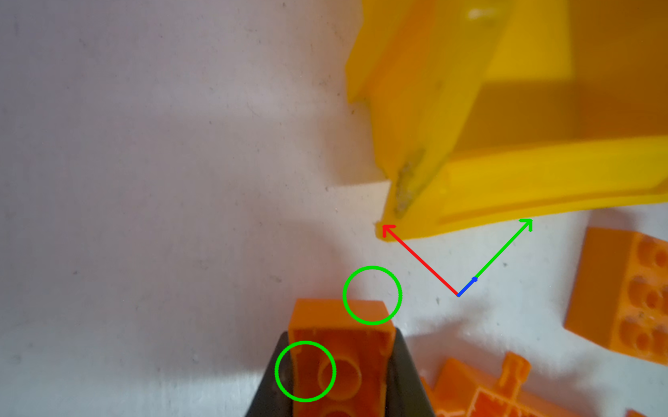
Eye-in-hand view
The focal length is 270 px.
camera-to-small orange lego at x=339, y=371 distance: 7.9 cm
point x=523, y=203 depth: 9.1 cm
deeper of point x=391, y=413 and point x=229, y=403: point x=229, y=403
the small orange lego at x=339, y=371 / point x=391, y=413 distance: 2.0 cm
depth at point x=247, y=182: 10.7 cm
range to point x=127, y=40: 9.8 cm
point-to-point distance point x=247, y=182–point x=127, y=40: 6.7 cm
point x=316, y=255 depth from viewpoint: 11.3 cm
